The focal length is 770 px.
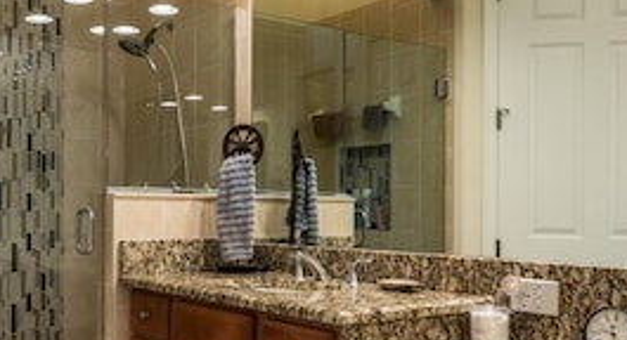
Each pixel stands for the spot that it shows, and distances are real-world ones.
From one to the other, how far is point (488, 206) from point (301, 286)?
633mm

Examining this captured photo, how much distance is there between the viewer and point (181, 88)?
10.5 feet

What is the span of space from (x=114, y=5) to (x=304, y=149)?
3.19 feet

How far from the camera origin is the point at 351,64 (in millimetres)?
2802

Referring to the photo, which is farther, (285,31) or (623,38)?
(285,31)

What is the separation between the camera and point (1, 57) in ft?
8.90

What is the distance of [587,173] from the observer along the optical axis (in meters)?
2.08

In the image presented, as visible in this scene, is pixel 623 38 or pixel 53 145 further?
pixel 53 145

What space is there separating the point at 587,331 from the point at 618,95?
0.57 m

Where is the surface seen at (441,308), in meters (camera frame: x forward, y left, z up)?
(2.10, -0.31, -0.35)

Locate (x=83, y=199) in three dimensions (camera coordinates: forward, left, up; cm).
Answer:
(283, 87, -11)

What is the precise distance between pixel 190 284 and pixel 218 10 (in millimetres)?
1249

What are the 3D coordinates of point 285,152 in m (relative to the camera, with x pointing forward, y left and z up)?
(3.02, 0.12, 0.07)

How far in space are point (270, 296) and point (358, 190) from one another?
0.68m

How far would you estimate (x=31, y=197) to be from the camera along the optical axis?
2.85m

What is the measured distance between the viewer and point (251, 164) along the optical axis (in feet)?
9.39

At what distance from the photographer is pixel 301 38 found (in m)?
3.02

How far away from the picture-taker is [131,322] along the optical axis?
2.80 metres

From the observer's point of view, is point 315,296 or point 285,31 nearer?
point 315,296

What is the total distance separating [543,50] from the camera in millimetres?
2155

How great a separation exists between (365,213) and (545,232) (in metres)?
0.71
